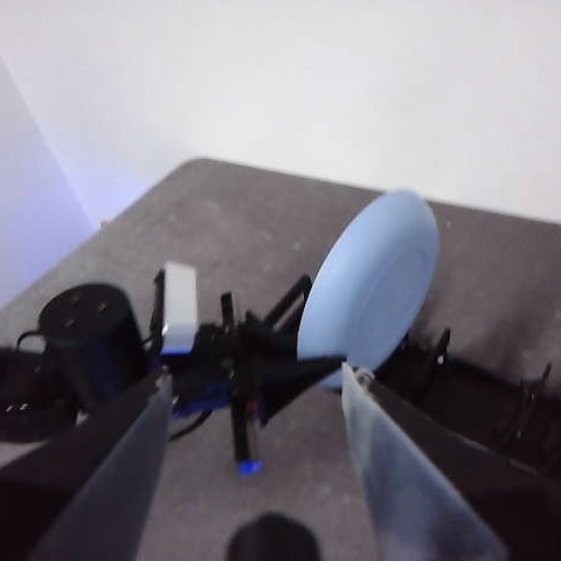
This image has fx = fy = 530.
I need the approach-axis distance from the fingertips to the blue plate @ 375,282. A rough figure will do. 11 inches
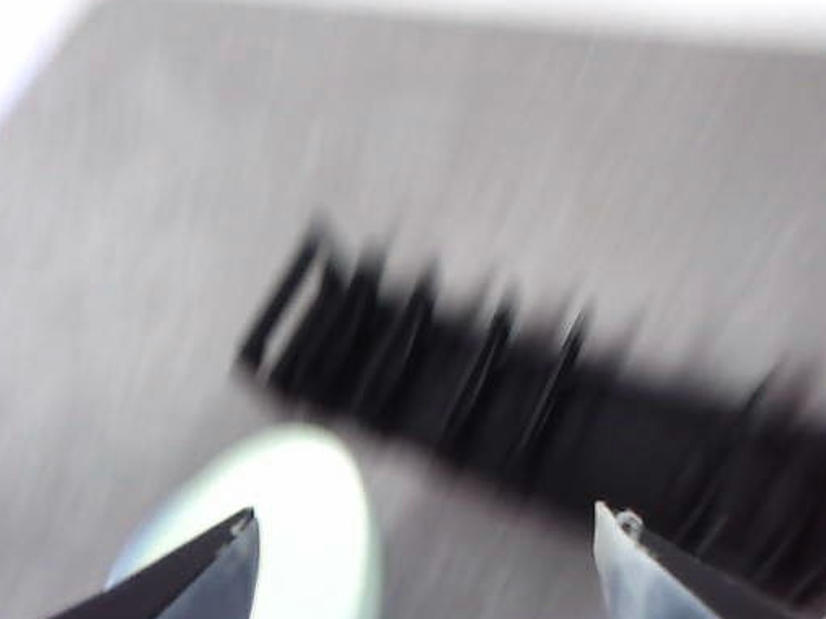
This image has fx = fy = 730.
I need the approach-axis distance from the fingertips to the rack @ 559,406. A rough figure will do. 14 inches
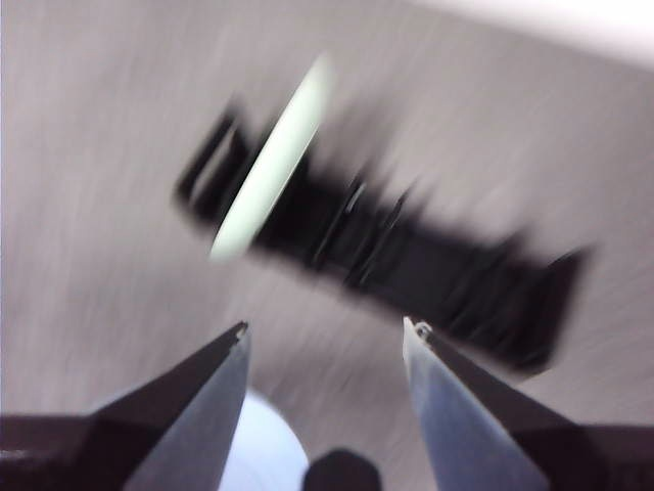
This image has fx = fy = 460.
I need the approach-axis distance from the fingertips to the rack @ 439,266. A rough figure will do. 14 inches
